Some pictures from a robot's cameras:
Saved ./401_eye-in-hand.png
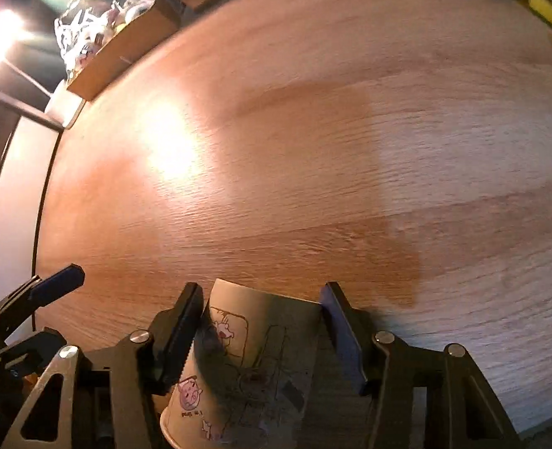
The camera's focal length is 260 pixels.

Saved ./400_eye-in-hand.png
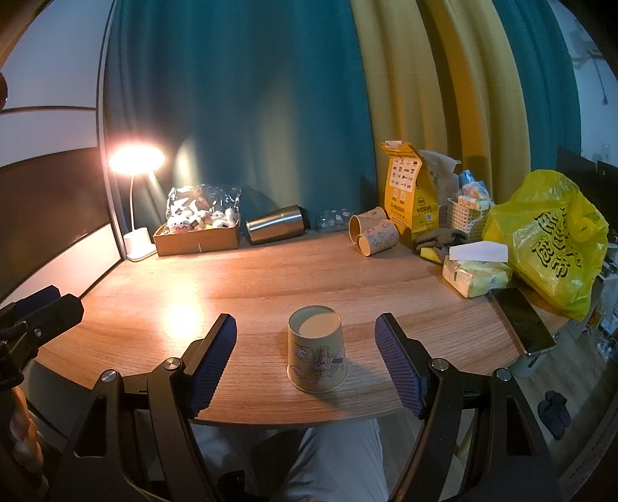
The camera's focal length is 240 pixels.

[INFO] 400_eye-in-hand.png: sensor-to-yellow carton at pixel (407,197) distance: 520mm.
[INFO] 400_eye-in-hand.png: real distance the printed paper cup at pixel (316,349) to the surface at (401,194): 472mm.
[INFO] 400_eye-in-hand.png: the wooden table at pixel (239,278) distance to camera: 483mm.
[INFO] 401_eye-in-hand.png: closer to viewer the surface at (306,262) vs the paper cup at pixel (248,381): The paper cup at pixel (248,381).
